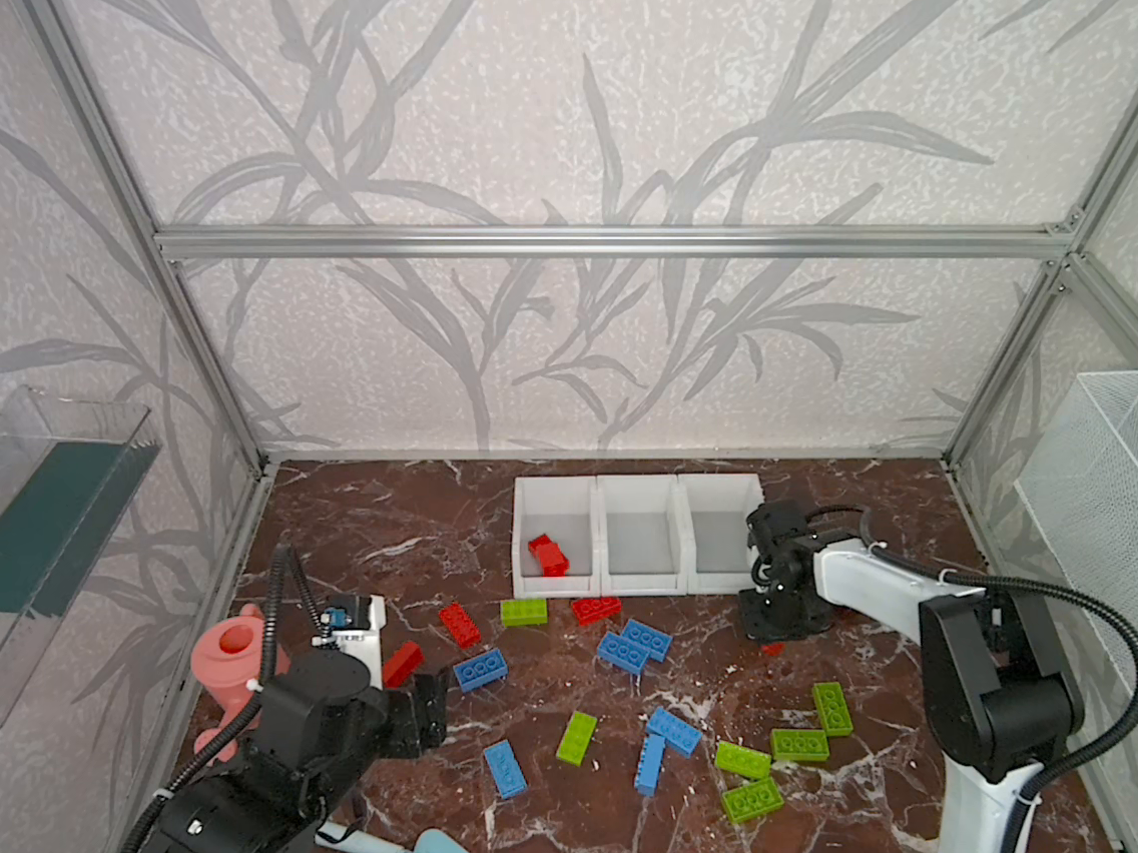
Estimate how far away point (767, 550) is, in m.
0.860
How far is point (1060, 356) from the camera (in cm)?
102.6
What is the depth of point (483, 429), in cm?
123.6
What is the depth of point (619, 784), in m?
0.881
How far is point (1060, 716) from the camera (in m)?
0.545
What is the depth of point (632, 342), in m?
1.113
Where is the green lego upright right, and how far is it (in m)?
(836, 721), 0.916 m
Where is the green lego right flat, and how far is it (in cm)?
(787, 742), 89.6 cm
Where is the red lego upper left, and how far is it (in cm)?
(466, 632), 99.8 cm
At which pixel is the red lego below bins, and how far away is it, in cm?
(591, 611), 102.1 cm
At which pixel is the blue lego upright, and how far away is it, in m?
(651, 767), 0.871 m
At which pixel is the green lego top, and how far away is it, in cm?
(516, 614), 101.7 cm
